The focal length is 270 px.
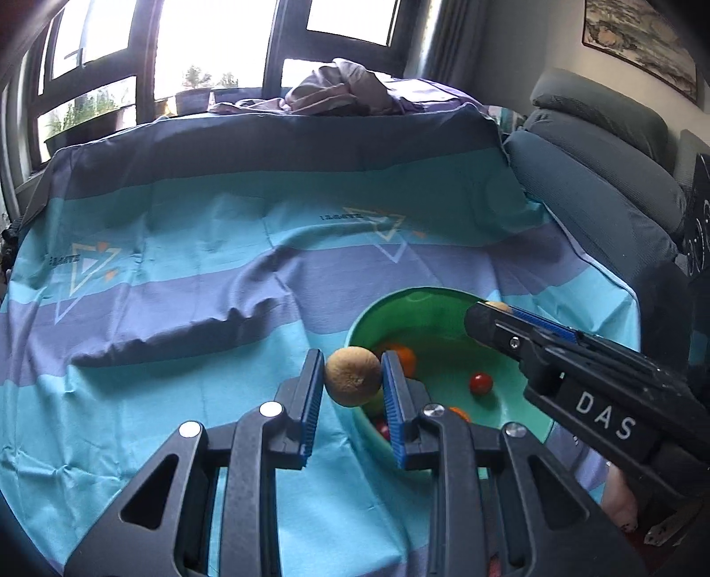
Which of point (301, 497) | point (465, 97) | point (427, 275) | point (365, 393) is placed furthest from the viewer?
point (465, 97)

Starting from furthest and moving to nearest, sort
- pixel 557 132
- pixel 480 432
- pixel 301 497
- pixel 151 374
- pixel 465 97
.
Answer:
1. pixel 557 132
2. pixel 465 97
3. pixel 151 374
4. pixel 301 497
5. pixel 480 432

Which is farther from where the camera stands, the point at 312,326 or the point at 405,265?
the point at 405,265

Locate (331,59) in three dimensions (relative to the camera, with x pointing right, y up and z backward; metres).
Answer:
(-0.115, 1.077, -0.924)

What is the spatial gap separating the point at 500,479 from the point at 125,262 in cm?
53.1

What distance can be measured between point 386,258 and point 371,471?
33.5 centimetres

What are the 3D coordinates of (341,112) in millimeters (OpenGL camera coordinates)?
(-33, 400, -520)

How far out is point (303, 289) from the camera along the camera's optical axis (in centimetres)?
36.0

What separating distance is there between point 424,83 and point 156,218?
30.05 inches

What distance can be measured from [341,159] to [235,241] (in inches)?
12.25

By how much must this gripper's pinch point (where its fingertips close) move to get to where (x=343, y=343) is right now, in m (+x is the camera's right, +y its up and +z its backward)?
(-0.015, -0.026, -0.180)

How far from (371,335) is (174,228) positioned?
1.332 feet

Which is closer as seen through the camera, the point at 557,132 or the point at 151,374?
the point at 151,374

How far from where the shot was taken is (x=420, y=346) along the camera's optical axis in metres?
0.309

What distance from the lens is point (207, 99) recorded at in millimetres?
878

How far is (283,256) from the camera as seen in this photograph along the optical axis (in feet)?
1.283

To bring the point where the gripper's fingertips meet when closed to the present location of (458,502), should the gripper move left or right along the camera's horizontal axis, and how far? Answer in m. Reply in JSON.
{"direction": "right", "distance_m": 0.023}

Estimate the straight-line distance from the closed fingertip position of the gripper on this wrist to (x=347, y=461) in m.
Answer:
0.110

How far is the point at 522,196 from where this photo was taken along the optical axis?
573mm

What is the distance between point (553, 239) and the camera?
0.534 m

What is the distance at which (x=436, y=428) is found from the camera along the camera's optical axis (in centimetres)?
7.2

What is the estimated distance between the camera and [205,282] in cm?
34.7

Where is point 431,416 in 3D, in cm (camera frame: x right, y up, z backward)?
(2.3, -3.9, -7.5)

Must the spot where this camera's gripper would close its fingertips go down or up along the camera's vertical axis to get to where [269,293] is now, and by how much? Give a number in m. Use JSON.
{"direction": "up", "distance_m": 0.032}

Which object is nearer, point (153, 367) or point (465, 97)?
point (153, 367)

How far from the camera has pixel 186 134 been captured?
1.378ft

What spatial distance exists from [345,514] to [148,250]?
47.2 cm
